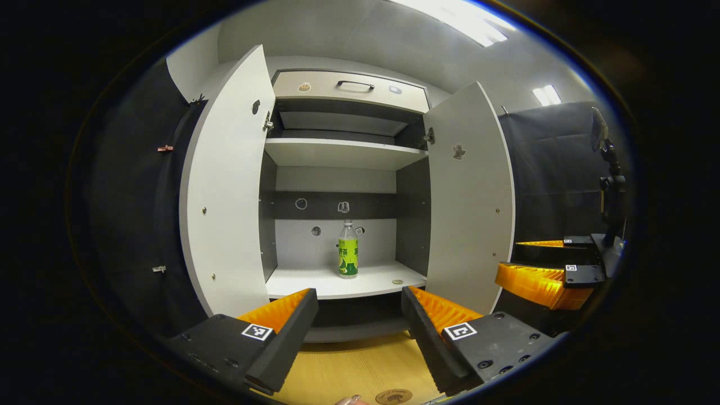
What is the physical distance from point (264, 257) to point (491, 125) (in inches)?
27.28

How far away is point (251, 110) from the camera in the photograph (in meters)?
0.27

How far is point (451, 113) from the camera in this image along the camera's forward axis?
14.94 inches

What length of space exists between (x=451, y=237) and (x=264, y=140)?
1.825 ft

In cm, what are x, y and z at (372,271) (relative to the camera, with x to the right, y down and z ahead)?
(4.6, 27.9, 62.0)

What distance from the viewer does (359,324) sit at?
1.656ft

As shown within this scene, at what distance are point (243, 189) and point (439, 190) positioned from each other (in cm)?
47.5

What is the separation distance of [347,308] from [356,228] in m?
0.39

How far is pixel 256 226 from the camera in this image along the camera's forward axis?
1.232ft

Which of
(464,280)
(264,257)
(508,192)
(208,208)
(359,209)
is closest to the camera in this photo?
(208,208)

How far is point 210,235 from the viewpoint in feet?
0.57

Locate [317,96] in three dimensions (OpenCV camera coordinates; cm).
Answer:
(-12.3, -35.8, 42.8)

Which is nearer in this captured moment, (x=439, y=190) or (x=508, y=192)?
(x=508, y=192)

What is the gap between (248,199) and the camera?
1.074 feet

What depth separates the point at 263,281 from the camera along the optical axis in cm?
37.4

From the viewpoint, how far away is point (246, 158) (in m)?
0.30

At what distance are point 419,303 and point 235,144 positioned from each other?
0.35 m

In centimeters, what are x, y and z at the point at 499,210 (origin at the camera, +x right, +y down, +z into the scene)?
(27.0, 1.2, 27.1)

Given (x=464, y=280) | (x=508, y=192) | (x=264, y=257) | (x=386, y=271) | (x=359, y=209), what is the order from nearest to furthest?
(x=508, y=192), (x=464, y=280), (x=264, y=257), (x=386, y=271), (x=359, y=209)

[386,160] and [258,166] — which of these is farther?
[386,160]

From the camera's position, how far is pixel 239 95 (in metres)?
0.20

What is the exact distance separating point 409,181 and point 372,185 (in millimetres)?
160
